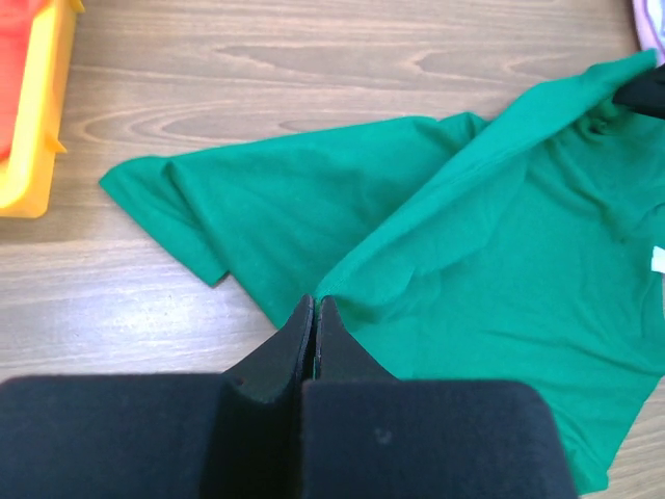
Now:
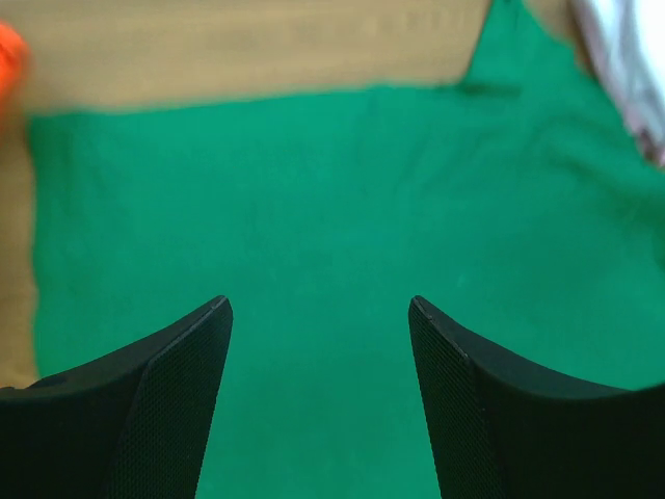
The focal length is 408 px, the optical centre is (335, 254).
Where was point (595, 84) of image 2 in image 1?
[630, 22]
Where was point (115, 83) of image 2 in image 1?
out of view
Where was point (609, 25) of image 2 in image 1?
out of view
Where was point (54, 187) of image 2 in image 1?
out of view
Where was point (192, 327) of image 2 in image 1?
on the gripper
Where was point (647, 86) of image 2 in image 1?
out of view
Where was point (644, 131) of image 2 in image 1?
out of view
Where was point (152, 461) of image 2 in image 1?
on the gripper
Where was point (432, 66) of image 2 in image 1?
out of view
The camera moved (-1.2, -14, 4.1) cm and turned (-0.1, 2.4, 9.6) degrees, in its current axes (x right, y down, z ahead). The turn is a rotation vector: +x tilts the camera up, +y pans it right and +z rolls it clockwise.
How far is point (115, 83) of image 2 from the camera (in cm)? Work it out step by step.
In image 1: out of view, so can't triangulate
Estimated depth ≈ 33.1 cm
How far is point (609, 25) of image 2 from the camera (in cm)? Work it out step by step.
In image 1: out of view, so can't triangulate
Estimated depth ≈ 41.5 cm
